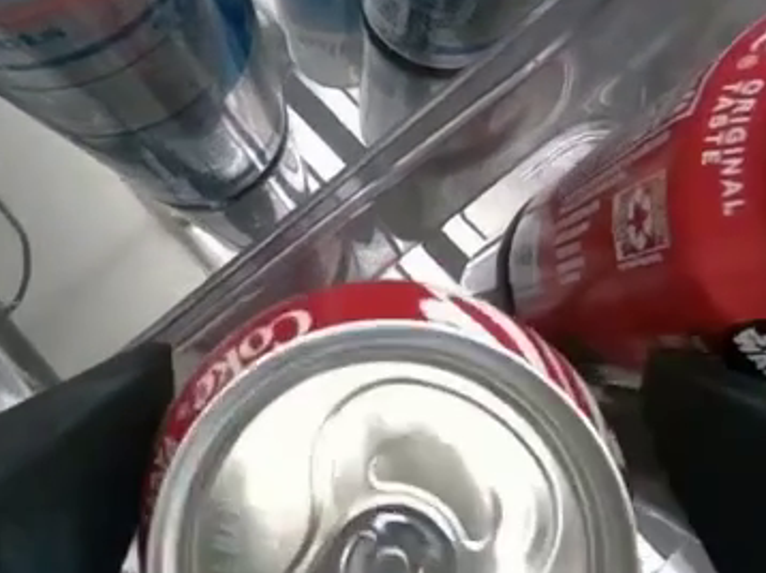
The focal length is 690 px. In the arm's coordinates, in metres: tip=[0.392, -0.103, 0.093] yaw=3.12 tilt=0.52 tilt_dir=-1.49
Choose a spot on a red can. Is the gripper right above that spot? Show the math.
Red can: pixel (375, 477)
Spot straight below the gripper: (408, 364)
Offset right in the image ≈ -0.005 m
Offset up in the image ≈ -0.011 m
Image right, in the arm's axes = (cos(yaw), sin(yaw)) = (cos(3.12), sin(3.12)) = (-1.000, 0.022)
Image up, in the arm's axes = (-sin(yaw), cos(yaw)) = (-0.022, -1.000)
Move = offset right × image right + offset up × image up = -0.005 × (-1.000, 0.022) + (-0.011) × (-0.022, -1.000) = (0.005, 0.011) m
Goal = tip + move = (0.392, -0.103) + (0.005, 0.011) = (0.397, -0.092) m
Distance to move = √(0.005² + 0.011²) = 0.012 m
Lined up (within 0.02 m)? 0.012 < 0.02, so yes
